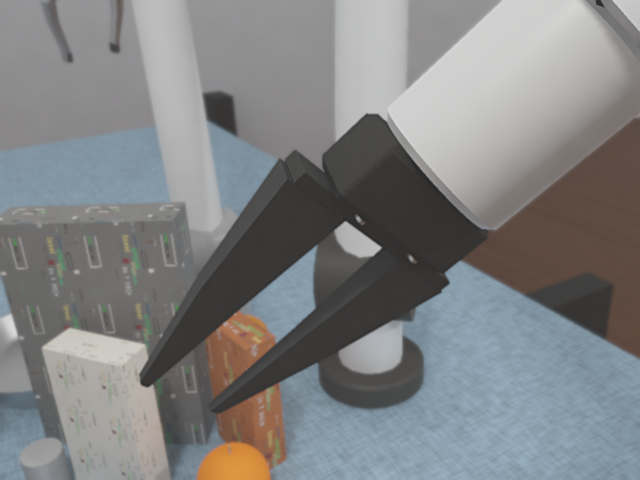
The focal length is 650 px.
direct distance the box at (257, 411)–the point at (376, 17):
43.4 centimetres
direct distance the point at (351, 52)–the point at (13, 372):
63.7 centimetres
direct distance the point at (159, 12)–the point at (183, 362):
44.8 centimetres
